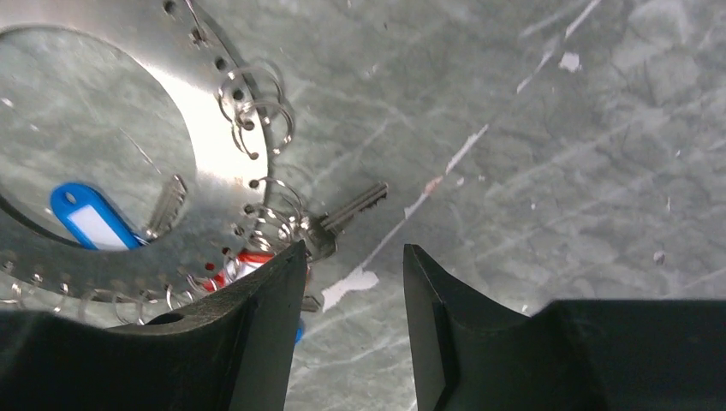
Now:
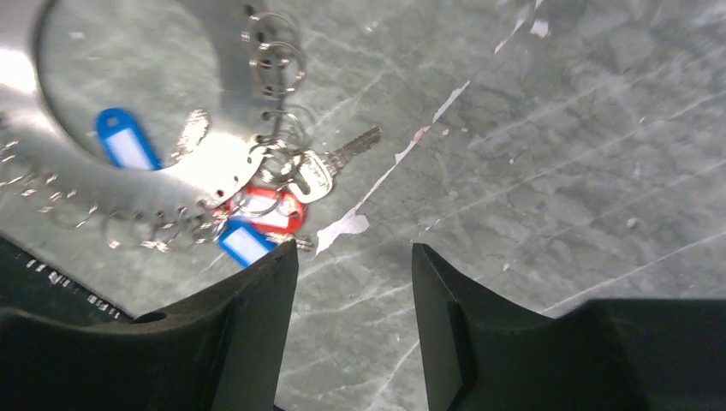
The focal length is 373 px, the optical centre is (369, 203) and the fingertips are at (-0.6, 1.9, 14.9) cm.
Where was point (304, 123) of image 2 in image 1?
[298, 185]
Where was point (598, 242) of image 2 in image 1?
[621, 277]
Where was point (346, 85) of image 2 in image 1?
[344, 139]
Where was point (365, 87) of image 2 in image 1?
[366, 140]
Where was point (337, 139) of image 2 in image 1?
[338, 198]
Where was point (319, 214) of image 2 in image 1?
[323, 274]
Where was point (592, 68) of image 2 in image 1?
[627, 102]
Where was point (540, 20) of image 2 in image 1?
[570, 52]
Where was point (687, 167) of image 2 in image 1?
[721, 198]
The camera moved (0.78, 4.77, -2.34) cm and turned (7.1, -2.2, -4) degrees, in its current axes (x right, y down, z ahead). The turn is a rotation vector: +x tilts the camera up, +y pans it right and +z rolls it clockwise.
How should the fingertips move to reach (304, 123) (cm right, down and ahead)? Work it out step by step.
In image 1: (298, 185)
Lens distortion: small
With the camera's turn undone = (298, 185) rotated by (-7.1, 2.2, 4) degrees = (312, 227)
Parallax in y = 227 - 123 = 104 px
Pixels from centre = 227 - 203 = 24 px
Depth = (focal length × move down - pixels from centre × move ahead) / parallax = (373 × 4.77 - 24 × (-2.34)) / 104 = (1779.21 - (-56.16)) / 104 = 1835.37 / 104 = 17.6 cm
Right of the camera = (x - centre x) × depth / focal length = (304 - 369) × 17.6 / 373 = -3.1 cm
Down from the camera = (y - centre y) × depth / focal length = (123 - 203) × 17.6 / 373 = -3.8 cm
Offset = (right, down, depth) - fingertips = (-3.1, -3.8, 17.6) - (-0.6, 1.9, 14.9) = (-2.5, -5.7, 2.7) cm
Would the fingertips close on that exact spot? no
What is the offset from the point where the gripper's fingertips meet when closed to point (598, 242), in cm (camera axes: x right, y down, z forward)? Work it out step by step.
In image 1: (621, 277)
Lens distortion: small
With the camera's turn undone = (621, 277) rotated by (-7.1, 2.2, 4) degrees = (644, 349)
Parallax in y = 349 - 242 = 107 px
Pixels from centre = 349 - 203 = 146 px
Depth = (focal length × move down - pixels from centre × move ahead) / parallax = (373 × 4.77 - 146 × (-2.34)) / 107 = (1779.21 - (-341.64)) / 107 = 2120.85 / 107 = 19.8 cm
Right of the camera = (x - centre x) × depth / focal length = (598 - 369) × 19.8 / 373 = 12.2 cm
Down from the camera = (y - centre y) × depth / focal length = (242 - 203) × 19.8 / 373 = 2.1 cm
Offset = (right, down, depth) - fingertips = (12.2, 2.1, 19.8) - (-0.6, 1.9, 14.9) = (12.8, 0.2, 4.9) cm
Would the fingertips close on that exact spot? no
